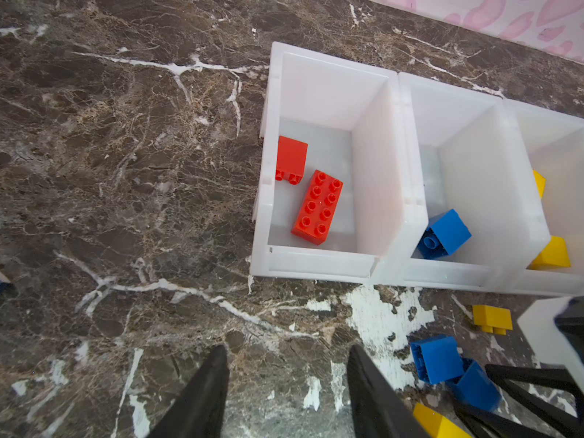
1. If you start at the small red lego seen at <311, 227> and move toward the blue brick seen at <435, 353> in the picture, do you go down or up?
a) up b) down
b)
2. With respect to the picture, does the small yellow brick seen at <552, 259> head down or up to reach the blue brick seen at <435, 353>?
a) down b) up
a)
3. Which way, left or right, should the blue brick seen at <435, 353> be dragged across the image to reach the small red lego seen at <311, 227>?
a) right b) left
b)
